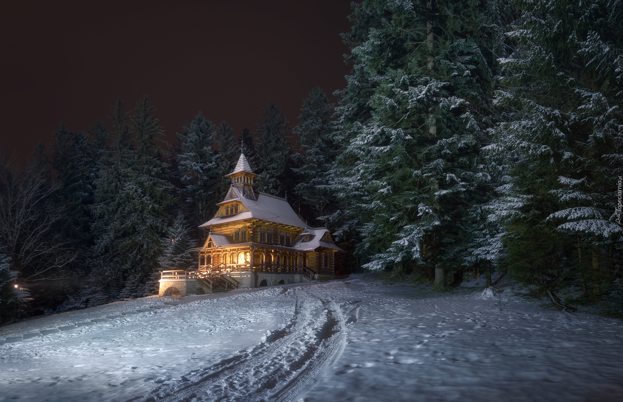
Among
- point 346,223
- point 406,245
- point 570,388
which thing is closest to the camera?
point 570,388

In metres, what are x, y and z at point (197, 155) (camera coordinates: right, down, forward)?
(-15.83, -6.32, 51.59)

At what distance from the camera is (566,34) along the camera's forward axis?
1287 centimetres

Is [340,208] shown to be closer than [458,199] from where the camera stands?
No

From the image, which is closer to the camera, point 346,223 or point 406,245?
point 406,245

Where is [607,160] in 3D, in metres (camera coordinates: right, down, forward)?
(9.09, -1.24, 11.45)

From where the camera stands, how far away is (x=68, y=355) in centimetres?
873

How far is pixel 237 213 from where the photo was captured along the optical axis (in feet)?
123

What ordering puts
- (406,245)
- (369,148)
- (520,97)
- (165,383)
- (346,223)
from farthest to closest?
(346,223)
(369,148)
(406,245)
(520,97)
(165,383)

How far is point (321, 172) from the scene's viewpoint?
165 ft

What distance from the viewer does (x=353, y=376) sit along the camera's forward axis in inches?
231

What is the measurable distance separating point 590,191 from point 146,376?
13.2 m

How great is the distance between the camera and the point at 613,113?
1118 centimetres

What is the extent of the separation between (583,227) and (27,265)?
1524 inches

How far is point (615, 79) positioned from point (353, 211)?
2454cm

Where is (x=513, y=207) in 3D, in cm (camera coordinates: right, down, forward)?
(668, 21, 1230)

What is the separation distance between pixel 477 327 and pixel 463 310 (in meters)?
3.60

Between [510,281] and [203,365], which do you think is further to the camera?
[510,281]

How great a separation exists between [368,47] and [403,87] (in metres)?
4.24

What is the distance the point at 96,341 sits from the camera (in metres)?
10.3

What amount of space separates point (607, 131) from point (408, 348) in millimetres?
9295

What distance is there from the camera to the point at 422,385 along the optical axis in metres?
5.22

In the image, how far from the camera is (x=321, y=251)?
4191 centimetres
